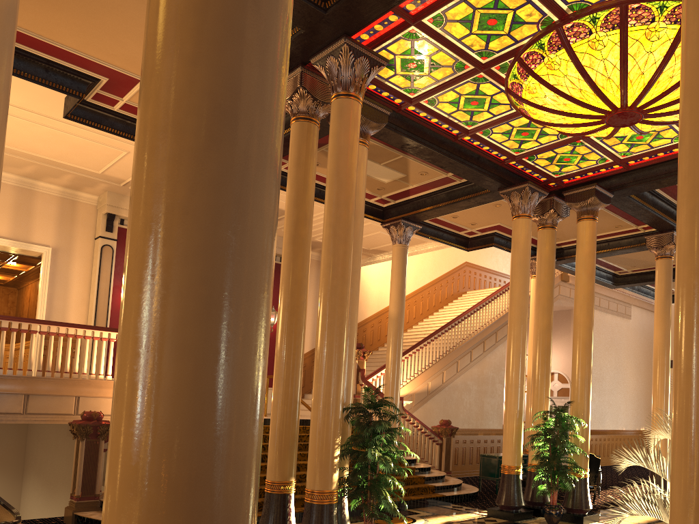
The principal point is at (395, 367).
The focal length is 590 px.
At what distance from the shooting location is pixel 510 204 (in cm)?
1078

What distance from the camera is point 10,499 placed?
54.8ft

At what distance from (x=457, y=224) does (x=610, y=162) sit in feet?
14.4

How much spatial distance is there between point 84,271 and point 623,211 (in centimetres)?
1186

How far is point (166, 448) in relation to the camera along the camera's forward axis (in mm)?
1276

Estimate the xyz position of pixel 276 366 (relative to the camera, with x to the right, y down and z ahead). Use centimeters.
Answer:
(-145, -1, 718)

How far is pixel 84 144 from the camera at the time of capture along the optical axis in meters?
10.6

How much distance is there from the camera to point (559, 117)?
779 centimetres

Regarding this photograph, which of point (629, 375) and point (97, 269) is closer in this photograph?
point (97, 269)

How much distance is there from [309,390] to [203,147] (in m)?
16.3

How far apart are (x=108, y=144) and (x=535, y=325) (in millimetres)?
8467

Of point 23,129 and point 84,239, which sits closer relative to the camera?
point 23,129

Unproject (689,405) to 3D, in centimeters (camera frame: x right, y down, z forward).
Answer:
(184, 24, 371)

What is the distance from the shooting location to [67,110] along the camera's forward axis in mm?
8570

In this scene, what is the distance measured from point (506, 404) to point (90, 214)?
1019cm

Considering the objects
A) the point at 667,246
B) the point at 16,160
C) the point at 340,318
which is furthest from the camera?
the point at 667,246

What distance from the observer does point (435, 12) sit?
6.50 m

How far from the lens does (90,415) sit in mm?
8558

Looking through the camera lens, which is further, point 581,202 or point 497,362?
point 497,362

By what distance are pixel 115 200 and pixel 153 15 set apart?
43.8ft

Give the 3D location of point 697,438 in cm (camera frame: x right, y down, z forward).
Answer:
(186, 44, 366)

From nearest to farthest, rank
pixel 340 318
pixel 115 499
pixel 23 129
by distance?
1. pixel 115 499
2. pixel 340 318
3. pixel 23 129

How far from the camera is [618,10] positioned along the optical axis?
243 inches
